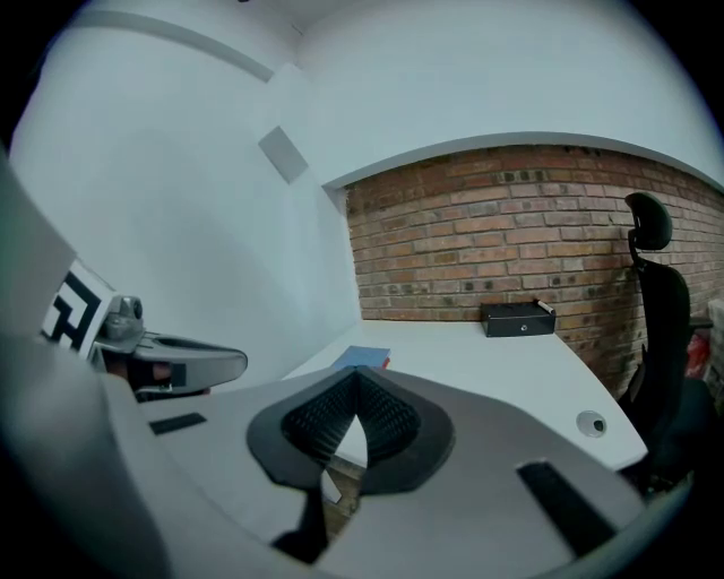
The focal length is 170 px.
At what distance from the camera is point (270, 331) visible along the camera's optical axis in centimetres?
61.6

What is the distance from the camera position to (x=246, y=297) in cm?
54.1

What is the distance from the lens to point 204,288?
1.369ft

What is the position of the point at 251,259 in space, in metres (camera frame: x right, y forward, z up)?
(-0.399, 0.568, 0.089)

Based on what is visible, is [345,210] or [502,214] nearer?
[502,214]

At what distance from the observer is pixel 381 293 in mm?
805

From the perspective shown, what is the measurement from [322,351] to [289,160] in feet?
2.621

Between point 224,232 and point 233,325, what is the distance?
0.316m

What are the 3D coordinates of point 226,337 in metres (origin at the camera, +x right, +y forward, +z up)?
(-0.437, 0.466, -0.177)

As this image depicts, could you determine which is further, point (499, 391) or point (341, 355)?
point (341, 355)

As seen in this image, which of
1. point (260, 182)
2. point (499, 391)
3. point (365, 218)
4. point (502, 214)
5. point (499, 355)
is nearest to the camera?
point (499, 391)

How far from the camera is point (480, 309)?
608mm

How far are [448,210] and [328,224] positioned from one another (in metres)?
0.509

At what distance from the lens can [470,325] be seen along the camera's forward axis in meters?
0.599

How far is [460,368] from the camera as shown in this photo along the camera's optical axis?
0.377 m

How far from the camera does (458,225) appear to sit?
60.4 centimetres

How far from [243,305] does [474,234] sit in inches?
35.21
